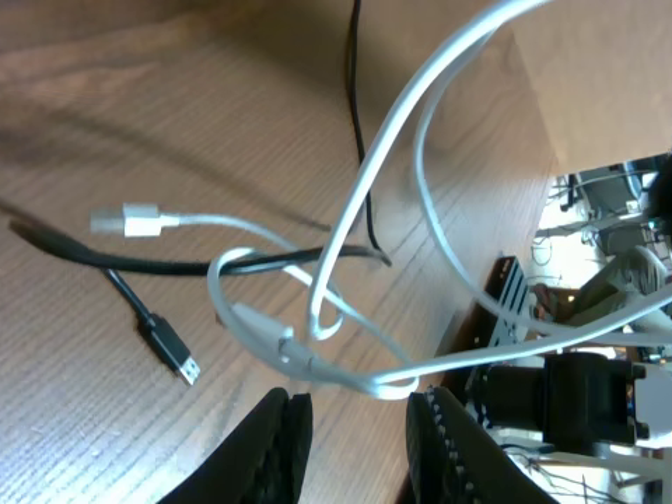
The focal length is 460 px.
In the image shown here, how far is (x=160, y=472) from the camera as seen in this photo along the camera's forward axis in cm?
25.1

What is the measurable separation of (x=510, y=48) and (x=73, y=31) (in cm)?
67.3

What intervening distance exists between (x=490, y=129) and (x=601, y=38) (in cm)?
26.0

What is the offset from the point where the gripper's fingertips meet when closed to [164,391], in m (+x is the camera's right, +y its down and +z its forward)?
(-0.099, 0.044, 0.163)

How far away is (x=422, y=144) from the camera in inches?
18.19

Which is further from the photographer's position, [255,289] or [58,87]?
[255,289]

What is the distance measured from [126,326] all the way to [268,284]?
97mm

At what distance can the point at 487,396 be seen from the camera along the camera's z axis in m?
0.444

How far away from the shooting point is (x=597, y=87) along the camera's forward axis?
0.729 metres

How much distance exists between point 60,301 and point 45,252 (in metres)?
0.025

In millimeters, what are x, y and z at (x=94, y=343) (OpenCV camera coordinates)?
(-121, 46, 235)

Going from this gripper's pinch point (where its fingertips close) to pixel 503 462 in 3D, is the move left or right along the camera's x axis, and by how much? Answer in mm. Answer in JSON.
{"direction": "right", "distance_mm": 19}

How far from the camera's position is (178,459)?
25.9 centimetres

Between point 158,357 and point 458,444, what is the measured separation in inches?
8.83

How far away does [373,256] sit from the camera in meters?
0.407

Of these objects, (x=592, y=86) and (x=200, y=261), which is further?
(x=592, y=86)

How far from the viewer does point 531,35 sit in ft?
2.403

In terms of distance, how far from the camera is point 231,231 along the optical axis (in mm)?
301

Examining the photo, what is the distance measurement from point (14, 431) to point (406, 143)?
15.33 inches

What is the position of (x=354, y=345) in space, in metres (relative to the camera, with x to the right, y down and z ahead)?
(0.016, 0.077, 0.377)

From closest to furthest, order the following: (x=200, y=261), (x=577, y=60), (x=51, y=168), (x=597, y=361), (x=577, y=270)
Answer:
(x=51, y=168)
(x=200, y=261)
(x=597, y=361)
(x=577, y=60)
(x=577, y=270)

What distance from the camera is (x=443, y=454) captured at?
0.072 metres

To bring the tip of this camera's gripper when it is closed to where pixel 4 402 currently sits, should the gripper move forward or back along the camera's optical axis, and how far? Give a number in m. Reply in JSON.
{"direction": "forward", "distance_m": 0.111}

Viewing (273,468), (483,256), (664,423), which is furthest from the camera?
(483,256)

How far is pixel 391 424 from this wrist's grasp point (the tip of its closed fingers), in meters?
0.326

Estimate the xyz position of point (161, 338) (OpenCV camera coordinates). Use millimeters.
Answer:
(-95, 47, 253)

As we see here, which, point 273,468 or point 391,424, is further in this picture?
point 391,424
